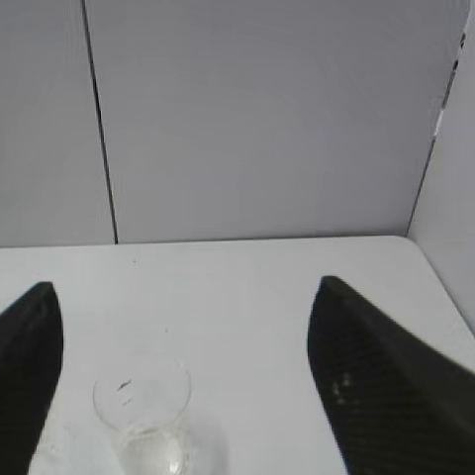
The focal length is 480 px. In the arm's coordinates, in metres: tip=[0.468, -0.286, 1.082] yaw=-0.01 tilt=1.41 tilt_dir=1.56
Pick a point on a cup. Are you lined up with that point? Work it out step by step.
Cup: pixel (142, 411)
Where the gripper would land, going straight down: below the image
Error right in the image ≈ -0.036 m
Error up in the image ≈ 0.185 m
Image right, in the arm's axes = (cos(yaw), sin(yaw)) = (cos(-0.01), sin(-0.01)) = (1.000, -0.010)
Image up, in the arm's axes = (-sin(yaw), cos(yaw)) = (0.010, 1.000)
Move = error right × image right + error up × image up = -0.036 × (1.000, -0.010) + 0.185 × (0.010, 1.000) = (-0.034, 0.185) m
Target = tip + move = (0.468, -0.286) + (-0.034, 0.185) = (0.434, -0.101) m
Distance to move = √((-0.034)² + 0.185²) = 0.188 m
Lined up (within 0.02 m)? 0.188 ≥ 0.02, so no
